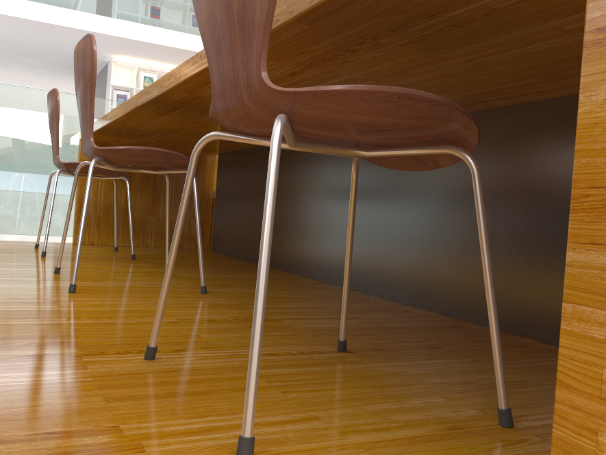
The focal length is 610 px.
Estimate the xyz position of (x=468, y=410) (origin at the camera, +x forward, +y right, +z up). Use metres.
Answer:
(0.84, 0.23, -0.25)

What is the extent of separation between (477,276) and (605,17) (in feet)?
3.84

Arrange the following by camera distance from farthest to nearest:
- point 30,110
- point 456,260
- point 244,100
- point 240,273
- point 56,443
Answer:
point 30,110
point 240,273
point 456,260
point 244,100
point 56,443

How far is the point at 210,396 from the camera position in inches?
31.9

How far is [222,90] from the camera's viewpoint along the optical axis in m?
0.84

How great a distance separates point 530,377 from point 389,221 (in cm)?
93

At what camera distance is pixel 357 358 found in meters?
1.09

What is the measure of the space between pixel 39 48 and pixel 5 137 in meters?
6.40

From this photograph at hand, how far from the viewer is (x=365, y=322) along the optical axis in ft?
4.84

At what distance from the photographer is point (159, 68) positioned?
903 centimetres

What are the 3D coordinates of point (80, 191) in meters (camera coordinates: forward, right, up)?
(3.23, -1.19, 0.19)

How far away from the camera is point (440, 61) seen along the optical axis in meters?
1.14

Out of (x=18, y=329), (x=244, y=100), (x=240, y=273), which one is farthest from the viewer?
(x=240, y=273)

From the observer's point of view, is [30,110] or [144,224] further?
[144,224]

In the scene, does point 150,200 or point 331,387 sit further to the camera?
point 150,200

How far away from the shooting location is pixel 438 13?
88cm

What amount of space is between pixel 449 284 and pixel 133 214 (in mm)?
2174

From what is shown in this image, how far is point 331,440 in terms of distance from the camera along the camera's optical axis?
2.25ft

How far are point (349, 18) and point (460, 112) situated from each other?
0.94 ft

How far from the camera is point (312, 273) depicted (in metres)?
2.36

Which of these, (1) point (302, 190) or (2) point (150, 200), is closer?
(1) point (302, 190)

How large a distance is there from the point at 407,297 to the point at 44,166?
222cm

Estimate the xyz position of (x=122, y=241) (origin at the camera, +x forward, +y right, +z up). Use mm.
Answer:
(3343, -998, -77)
